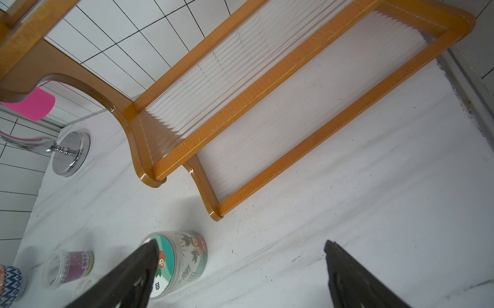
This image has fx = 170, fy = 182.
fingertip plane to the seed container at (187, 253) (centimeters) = 11.3
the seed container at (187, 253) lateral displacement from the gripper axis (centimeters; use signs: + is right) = -8.4
